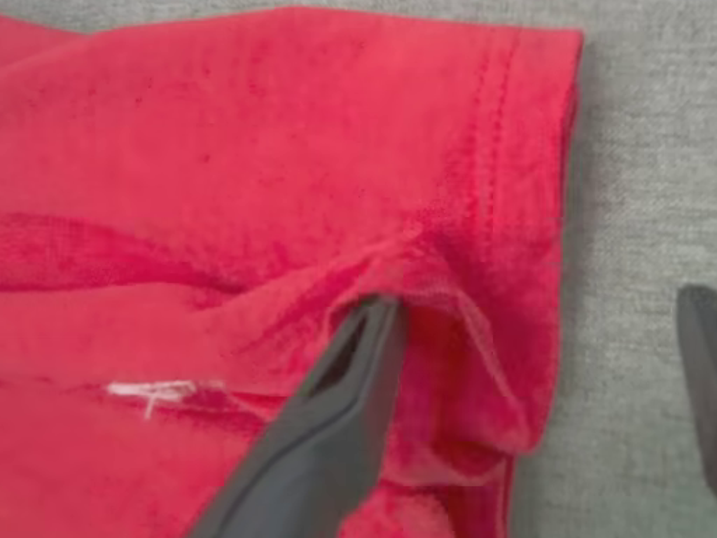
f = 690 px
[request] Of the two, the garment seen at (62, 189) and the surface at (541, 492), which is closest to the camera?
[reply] Going with the surface at (541, 492).
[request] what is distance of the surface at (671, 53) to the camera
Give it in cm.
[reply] Estimated at 11.8cm.
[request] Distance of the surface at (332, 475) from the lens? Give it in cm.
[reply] 8.1cm.
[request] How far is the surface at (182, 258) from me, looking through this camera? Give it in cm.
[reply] Approximately 15.8cm.
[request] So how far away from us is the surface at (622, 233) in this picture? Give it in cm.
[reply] Its depth is about 12.0cm.
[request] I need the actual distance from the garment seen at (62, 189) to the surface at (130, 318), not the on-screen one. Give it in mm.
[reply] Estimated: 34mm.
